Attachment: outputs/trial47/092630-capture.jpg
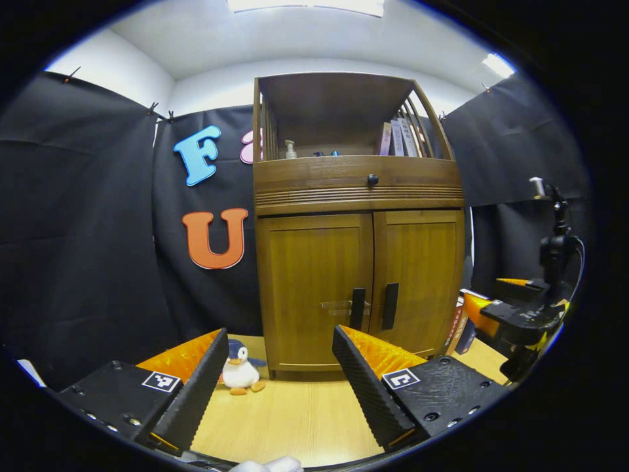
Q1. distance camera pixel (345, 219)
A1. 478 mm

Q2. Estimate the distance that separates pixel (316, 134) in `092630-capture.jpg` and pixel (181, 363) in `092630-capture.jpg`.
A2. 963 mm

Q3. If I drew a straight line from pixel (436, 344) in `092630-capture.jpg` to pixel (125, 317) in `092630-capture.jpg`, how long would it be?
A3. 1105 mm

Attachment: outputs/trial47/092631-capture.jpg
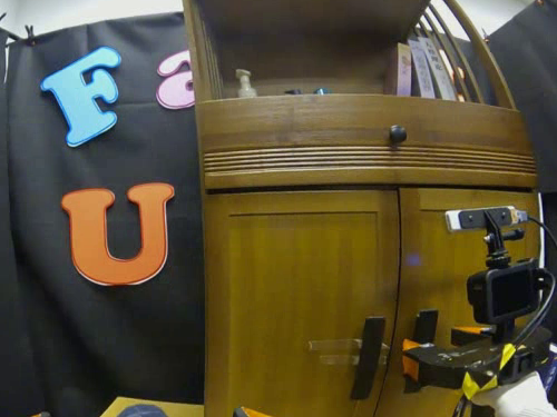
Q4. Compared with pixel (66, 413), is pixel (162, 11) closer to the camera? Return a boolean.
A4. false

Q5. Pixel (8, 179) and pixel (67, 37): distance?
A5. 587 mm

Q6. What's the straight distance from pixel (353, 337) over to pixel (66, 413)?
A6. 921 mm

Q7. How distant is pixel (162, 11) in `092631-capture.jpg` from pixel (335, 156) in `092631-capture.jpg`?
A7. 931 mm

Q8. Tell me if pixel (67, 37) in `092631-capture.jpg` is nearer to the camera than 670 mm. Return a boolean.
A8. false

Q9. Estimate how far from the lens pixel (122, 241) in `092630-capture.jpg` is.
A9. 553 mm

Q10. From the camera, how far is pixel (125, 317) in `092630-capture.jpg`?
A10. 500 mm

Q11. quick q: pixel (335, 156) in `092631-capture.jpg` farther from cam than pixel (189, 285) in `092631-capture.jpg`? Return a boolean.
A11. false

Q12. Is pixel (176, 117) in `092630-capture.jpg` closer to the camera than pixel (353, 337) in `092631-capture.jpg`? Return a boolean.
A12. false

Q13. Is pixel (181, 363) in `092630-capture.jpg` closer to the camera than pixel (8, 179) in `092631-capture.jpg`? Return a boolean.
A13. true

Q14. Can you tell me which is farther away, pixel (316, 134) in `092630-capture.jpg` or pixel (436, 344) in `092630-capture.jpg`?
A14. pixel (316, 134) in `092630-capture.jpg`

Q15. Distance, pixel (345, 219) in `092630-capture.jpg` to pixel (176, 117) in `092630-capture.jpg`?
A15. 1144 mm

